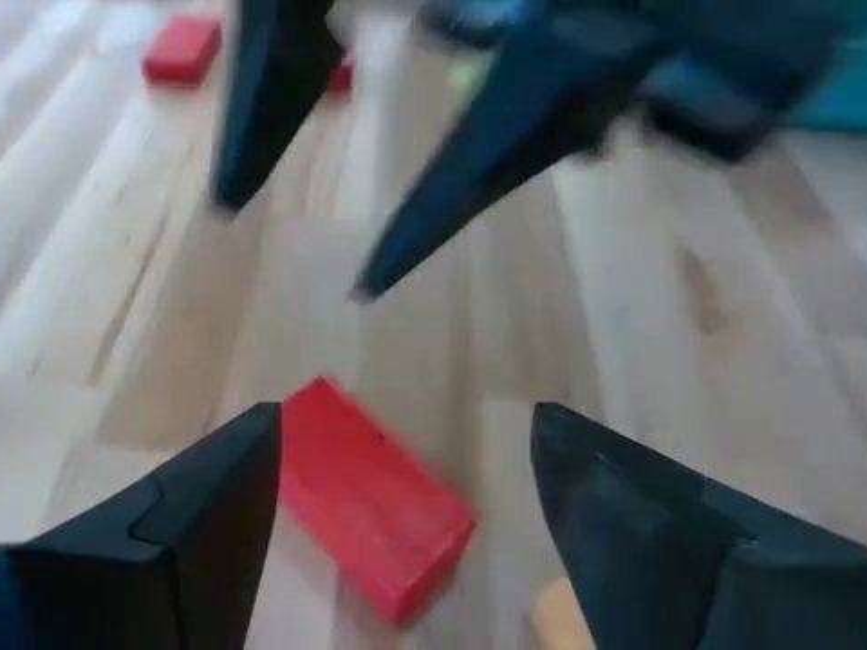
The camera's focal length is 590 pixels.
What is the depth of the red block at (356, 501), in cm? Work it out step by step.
True size ≈ 3.2 cm
Edge pixels: (320, 542), (404, 449)
Size in pixels = sqrt((404 - 320)^2 + (542 - 449)^2) = 125 px
Depth = focal length * true size / size in pixels = 590 * 3.2 / 125 = 15.1 cm
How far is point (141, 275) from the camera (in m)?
0.235
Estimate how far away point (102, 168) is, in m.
0.277
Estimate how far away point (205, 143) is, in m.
0.293
